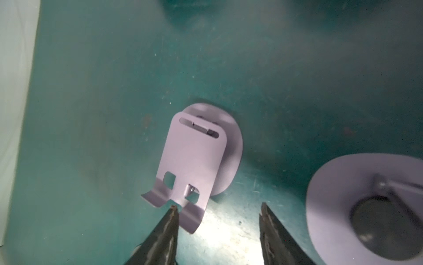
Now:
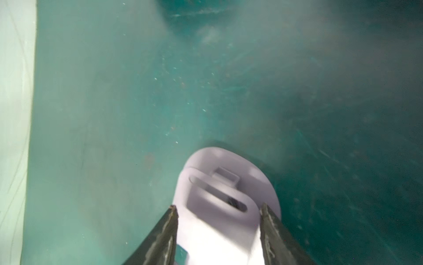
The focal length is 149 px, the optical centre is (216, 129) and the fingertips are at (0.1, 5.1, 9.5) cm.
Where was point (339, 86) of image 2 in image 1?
[281, 55]
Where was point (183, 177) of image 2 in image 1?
[175, 120]
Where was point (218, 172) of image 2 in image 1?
[200, 117]
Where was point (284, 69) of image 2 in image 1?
[249, 45]
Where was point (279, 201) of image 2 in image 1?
[242, 134]
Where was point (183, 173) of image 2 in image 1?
[175, 119]
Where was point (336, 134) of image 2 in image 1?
[278, 86]
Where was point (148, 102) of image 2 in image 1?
[147, 74]
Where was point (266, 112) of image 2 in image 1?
[236, 75]
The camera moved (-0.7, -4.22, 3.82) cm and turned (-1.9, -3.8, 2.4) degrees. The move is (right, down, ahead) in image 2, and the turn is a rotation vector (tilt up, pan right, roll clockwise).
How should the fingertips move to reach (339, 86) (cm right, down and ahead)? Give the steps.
Match in image 1: (281, 55)
Lens distortion: small
Corrected for the turn = (281, 55) rotated by (1.9, 3.8, -2.4) degrees = (291, 43)
Disparity in x = 291 - 339 = -48 px
Pixels from centre = 291 - 216 = 75 px
Depth = (focal length × move right - pixels from centre × move ahead) / disparity = (149 × (-0.7) - 75 × 3.82) / (-48) = (-104.3 - 286.5) / (-48) = -390.8 / (-48) = 8.1 cm
Right of the camera = (x - centre x) × depth / focal length = (339 - 216) × 8.1 / 149 = 6.7 cm
Down from the camera = (y - centre y) × depth / focal length = (86 - 129) × 8.1 / 149 = -2.3 cm
From the fingertips = (right, down, depth) - fingertips = (6.7, -2.3, 8.1) - (0.1, 5.1, 9.5) = (6.6, -7.4, -1.4) cm
Between the fingers? no
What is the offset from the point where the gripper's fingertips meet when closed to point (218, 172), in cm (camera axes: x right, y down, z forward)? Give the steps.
Match in image 1: (200, 117)
Lens distortion: small
Corrected for the turn = (200, 117) rotated by (1.9, 3.8, -2.4) degrees = (209, 113)
Disparity in y = 113 - 172 = -59 px
Pixels from centre = 113 - 129 = -16 px
Depth = (focal length × move down - pixels from centre × move ahead) / disparity = (149 × (-4.22) - (-16) × 3.82) / (-59) = (-628.78 - (-61.12)) / (-59) = -567.66 / (-59) = 9.6 cm
Right of the camera ≈ 0.1 cm
Down from the camera ≈ 2.6 cm
From the fingertips = (right, down, depth) - fingertips = (0.1, 2.6, 9.6) - (0.1, 5.1, 9.5) = (0.0, -2.5, 0.1) cm
Between the fingers? no
